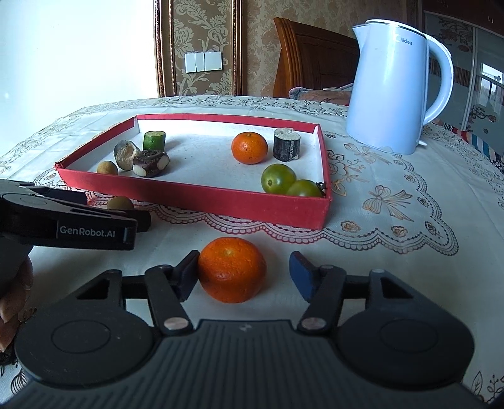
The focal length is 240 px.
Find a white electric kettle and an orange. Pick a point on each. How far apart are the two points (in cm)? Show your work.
White electric kettle: pixel (389, 112), depth ≈ 31.9 cm
Orange: pixel (231, 266), depth ≈ 11.6 cm
Offset in the image plane ≈ 30.5 cm
Depth offset = 31.9 - 11.6 = 20.3 cm
Total distance = sqrt(offset in the image plane^2 + depth offset^2) = sqrt(30.5^2 + 20.3^2) = 36.6 cm
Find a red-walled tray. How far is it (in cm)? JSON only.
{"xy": [203, 178], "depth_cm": 25.8}
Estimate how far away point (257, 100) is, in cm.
58.6
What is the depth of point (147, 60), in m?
0.79
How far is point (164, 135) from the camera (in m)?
0.31
